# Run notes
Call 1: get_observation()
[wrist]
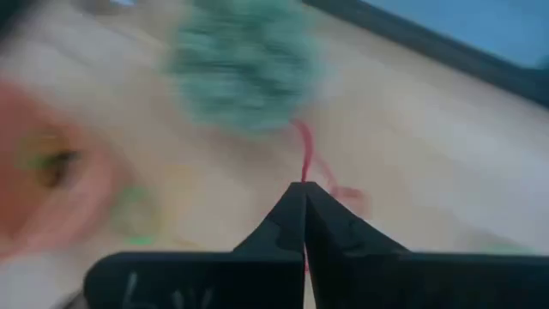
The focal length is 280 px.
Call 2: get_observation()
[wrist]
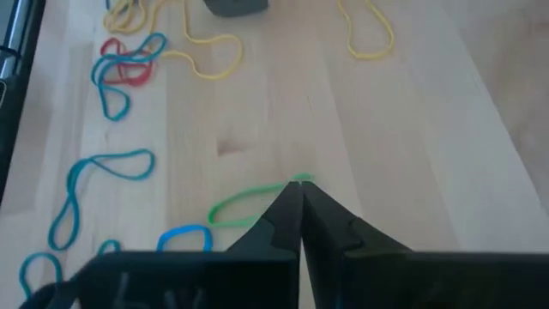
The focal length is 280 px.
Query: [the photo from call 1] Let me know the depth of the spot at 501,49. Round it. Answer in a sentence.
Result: The distance between the lens and the spot at 501,49 is 0.31 m.
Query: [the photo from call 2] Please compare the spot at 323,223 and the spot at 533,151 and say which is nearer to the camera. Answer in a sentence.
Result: Of the spot at 323,223 and the spot at 533,151, the camera is closer to the spot at 323,223.
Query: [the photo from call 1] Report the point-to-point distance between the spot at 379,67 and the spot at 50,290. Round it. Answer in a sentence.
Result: distance from the spot at 379,67 to the spot at 50,290 is roughly 0.46 m
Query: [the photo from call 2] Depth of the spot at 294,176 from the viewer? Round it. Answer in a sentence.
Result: The spot at 294,176 has a depth from the camera of 0.19 m.
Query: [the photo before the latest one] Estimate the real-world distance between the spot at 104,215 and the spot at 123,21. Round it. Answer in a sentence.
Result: The spot at 104,215 and the spot at 123,21 are 0.28 m apart.
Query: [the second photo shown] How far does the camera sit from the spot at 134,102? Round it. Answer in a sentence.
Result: The estimated depth of the spot at 134,102 from the camera is 0.26 m.
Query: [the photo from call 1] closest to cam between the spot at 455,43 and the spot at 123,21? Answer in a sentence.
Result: Comparing the spot at 455,43 and the spot at 123,21, the smaller distance from the camera belongs to the spot at 455,43.
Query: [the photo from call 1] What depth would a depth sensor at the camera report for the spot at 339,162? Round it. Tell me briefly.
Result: The spot at 339,162 sits 0.31 m from the camera.
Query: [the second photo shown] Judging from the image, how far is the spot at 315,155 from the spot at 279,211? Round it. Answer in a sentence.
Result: A string stretched from the spot at 315,155 to the spot at 279,211 would measure 0.12 m.
